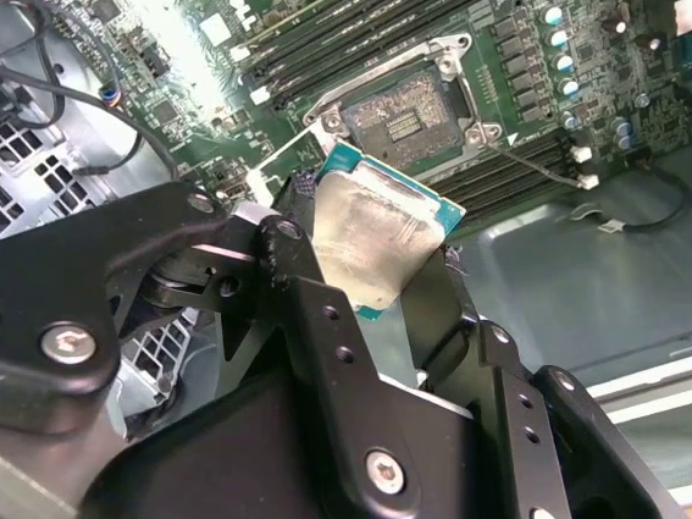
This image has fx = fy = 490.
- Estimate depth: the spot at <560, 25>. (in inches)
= 10.1
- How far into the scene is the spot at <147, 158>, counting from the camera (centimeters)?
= 31.4
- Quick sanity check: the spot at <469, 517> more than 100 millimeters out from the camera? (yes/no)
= No
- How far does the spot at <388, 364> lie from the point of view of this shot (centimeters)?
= 27.7
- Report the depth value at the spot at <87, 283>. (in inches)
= 2.8
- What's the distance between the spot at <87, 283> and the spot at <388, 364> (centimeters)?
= 22.4
